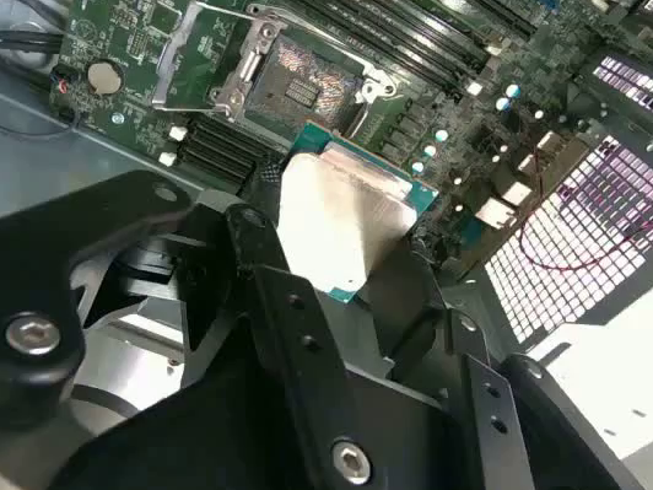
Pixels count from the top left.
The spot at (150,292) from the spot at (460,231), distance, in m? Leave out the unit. 0.296
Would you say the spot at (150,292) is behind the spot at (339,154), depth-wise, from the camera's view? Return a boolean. false
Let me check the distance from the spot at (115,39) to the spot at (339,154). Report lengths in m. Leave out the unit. 0.218
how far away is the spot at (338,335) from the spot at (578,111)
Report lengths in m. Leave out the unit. 0.206
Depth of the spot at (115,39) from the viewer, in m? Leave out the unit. 0.288
